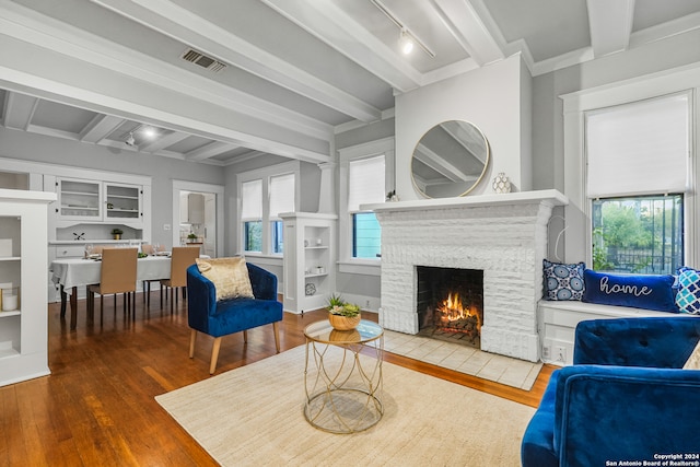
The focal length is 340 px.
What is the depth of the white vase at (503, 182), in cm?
312.9
